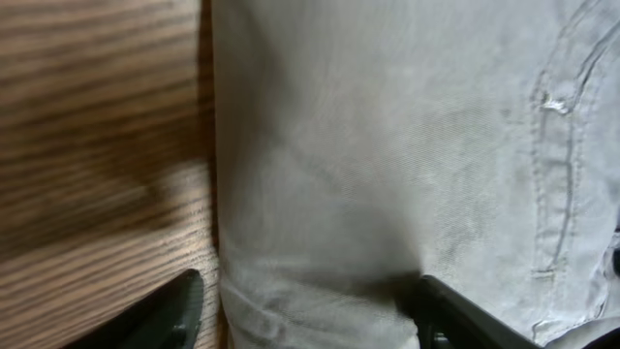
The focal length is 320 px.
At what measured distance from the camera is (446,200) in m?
0.13

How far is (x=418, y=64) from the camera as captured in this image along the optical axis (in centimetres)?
10.9

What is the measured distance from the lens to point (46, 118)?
0.286 feet

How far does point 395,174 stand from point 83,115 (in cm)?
10.2

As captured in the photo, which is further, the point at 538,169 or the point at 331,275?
the point at 538,169

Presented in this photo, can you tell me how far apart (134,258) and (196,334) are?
39mm

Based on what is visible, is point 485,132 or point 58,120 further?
point 485,132

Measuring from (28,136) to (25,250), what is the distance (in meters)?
0.04

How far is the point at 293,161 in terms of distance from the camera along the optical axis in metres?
0.10

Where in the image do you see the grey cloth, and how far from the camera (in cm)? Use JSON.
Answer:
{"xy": [387, 146], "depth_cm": 11.2}

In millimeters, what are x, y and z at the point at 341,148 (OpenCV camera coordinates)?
(10, -9, 105)

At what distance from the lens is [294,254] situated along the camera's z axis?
0.11m

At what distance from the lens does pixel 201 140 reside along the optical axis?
10.4 cm

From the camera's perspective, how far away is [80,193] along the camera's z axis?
0.316ft

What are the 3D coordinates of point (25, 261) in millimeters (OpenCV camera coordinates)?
(-89, 27, 97)

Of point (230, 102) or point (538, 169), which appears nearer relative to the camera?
point (230, 102)

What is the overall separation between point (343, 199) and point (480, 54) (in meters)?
0.08

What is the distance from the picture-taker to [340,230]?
0.11 metres
